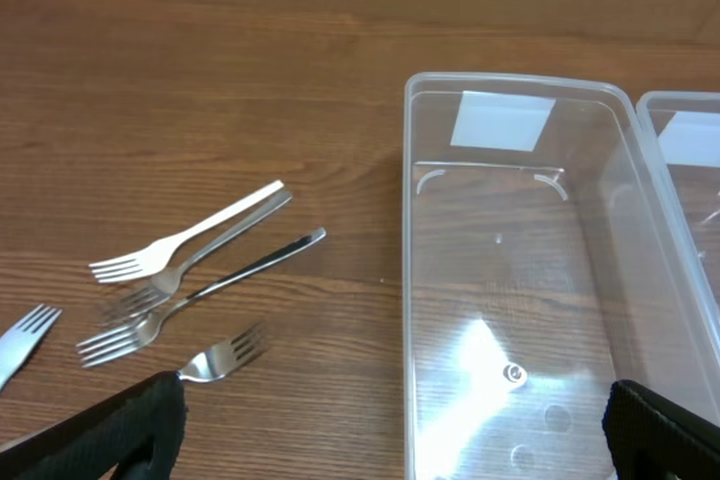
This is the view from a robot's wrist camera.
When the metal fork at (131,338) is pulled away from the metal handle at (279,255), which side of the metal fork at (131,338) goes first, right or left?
left

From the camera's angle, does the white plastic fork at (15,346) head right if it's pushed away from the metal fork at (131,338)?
no

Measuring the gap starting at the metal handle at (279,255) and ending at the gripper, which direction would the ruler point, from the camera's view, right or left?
right

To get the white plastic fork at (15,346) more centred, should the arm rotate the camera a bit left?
yes

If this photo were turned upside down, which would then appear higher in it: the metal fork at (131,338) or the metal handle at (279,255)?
the metal fork

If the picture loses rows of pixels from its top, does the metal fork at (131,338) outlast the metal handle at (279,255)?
yes

